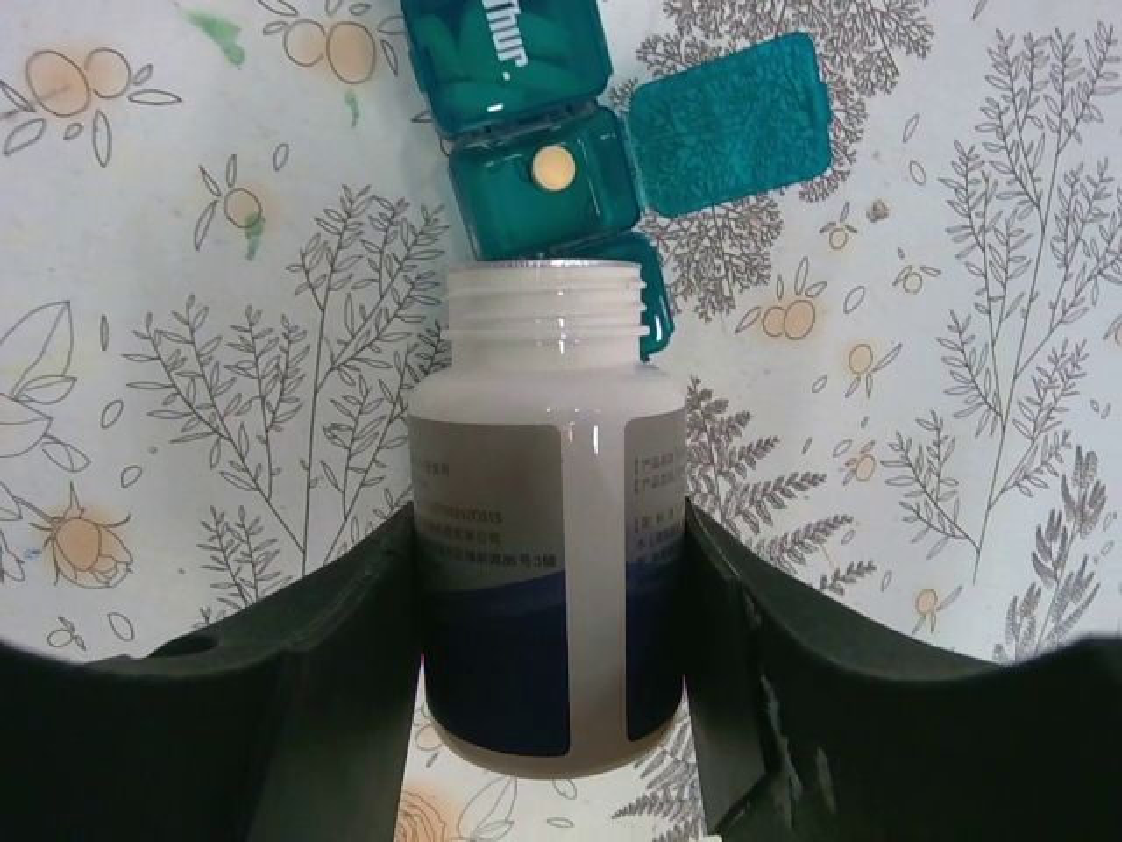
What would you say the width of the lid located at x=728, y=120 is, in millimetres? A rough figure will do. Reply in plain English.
It's about 28 millimetres across.

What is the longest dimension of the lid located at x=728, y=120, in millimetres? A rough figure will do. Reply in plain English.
Looks like 40 millimetres.

